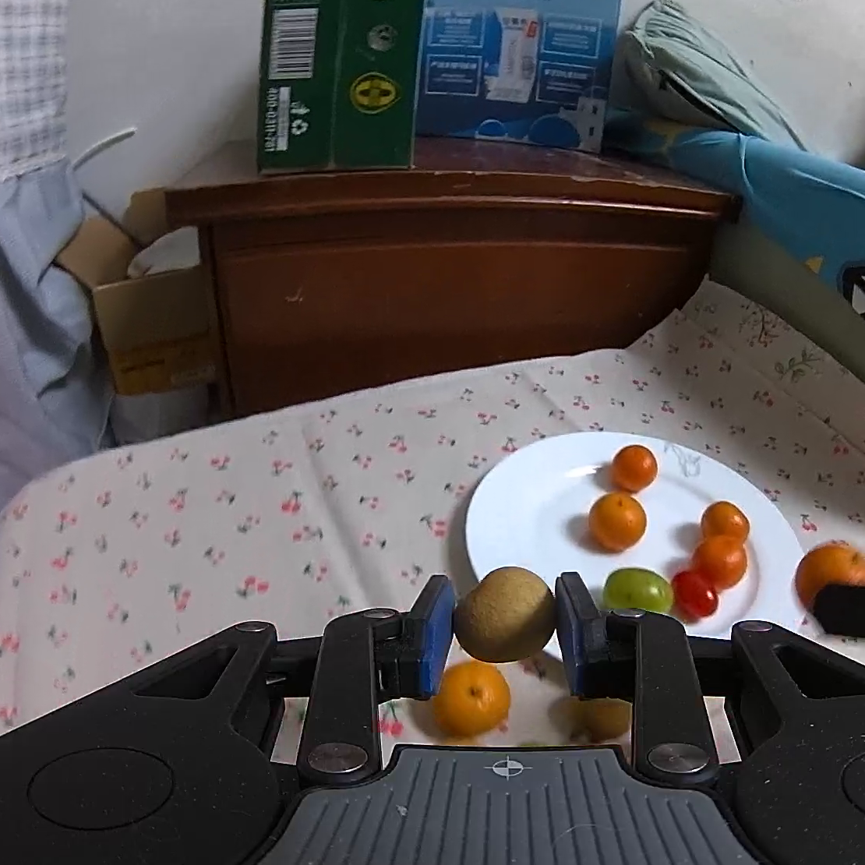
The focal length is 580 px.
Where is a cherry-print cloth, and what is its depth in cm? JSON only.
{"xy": [236, 518], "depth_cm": 31.9}
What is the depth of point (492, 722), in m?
0.224
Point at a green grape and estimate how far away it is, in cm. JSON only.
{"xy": [637, 590], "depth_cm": 27.7}
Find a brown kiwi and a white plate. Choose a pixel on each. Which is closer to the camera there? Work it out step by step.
Brown kiwi: pixel (505, 613), depth ≈ 13.7 cm
White plate: pixel (532, 526), depth ≈ 33.8 cm
Comparison: 13.7 < 33.8
Closer: brown kiwi
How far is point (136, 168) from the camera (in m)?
0.620
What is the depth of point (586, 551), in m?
0.327
